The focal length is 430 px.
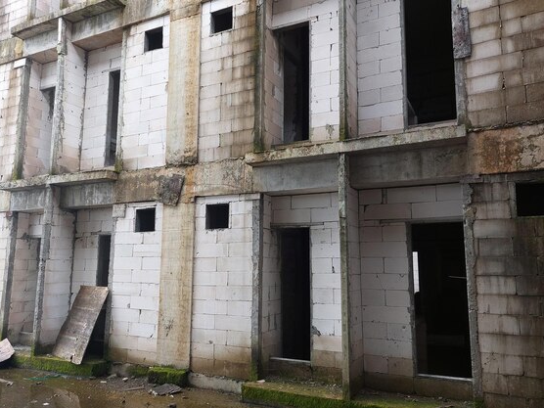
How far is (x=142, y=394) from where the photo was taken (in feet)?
24.2

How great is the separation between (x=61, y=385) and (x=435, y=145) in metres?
7.81

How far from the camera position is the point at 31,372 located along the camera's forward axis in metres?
8.91

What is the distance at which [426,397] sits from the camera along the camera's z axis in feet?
20.6

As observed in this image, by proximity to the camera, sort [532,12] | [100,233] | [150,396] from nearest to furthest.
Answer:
[532,12], [150,396], [100,233]

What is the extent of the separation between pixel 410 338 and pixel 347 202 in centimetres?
227

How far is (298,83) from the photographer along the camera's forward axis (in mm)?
9399

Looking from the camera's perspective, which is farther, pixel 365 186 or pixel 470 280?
pixel 365 186

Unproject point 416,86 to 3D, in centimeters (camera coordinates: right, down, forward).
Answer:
(424, -345, 1269)

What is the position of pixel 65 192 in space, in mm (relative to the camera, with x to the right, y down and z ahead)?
(-4669, -264, 9743)

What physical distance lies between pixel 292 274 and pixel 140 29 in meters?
6.17

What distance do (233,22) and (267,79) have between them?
1.50 metres

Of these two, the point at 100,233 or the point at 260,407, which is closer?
the point at 260,407

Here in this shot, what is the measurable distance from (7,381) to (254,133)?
265 inches

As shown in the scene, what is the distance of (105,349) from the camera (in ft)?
28.7

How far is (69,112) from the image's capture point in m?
9.99

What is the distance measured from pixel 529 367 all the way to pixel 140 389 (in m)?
6.12

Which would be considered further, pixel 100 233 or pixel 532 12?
pixel 100 233

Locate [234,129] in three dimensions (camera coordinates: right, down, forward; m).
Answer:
(-0.69, -1.37, 7.96)

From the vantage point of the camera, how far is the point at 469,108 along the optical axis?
616cm

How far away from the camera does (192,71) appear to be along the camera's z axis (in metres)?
8.49

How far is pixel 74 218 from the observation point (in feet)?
33.3

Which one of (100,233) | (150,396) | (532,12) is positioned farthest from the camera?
(100,233)
